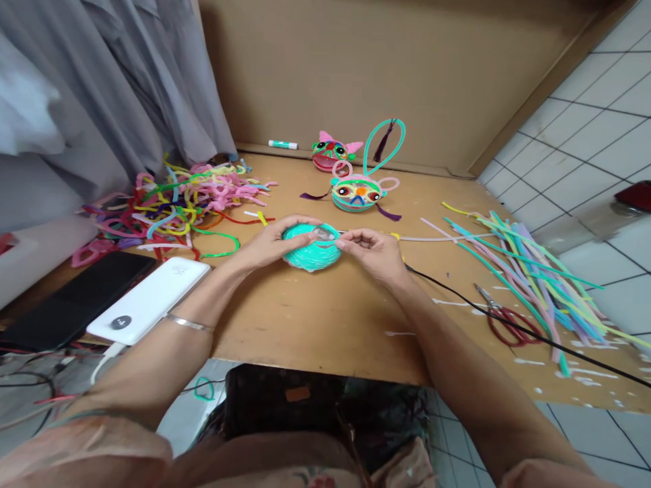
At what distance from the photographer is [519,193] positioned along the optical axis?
2.000 feet

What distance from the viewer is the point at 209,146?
451 mm

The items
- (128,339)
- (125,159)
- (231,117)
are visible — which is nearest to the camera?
(128,339)

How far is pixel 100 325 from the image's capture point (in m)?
0.23

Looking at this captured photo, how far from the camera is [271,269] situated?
35.6 cm

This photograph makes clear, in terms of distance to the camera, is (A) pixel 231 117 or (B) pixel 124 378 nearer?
(B) pixel 124 378

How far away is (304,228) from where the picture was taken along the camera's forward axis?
30.7cm

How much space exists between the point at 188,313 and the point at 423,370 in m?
0.30

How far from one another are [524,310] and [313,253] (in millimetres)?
372

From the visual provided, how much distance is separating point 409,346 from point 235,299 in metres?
0.26

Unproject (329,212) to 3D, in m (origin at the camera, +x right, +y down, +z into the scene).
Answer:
(0.007, -0.100, 0.516)

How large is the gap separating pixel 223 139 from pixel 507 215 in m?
0.80

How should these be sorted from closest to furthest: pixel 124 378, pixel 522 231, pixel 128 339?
1. pixel 124 378
2. pixel 128 339
3. pixel 522 231

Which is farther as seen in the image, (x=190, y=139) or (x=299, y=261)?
(x=190, y=139)

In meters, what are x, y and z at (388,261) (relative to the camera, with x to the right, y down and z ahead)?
(0.079, 0.030, 0.275)

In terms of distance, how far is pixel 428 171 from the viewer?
752 mm

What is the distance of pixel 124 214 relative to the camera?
0.34 m

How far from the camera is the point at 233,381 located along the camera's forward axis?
0.36 m

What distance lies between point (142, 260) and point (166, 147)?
1.161 feet

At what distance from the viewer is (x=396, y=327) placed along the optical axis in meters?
0.31

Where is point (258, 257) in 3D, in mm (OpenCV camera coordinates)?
(-86, 24, 264)

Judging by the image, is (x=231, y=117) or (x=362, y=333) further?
(x=231, y=117)

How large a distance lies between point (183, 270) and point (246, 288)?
0.10 meters
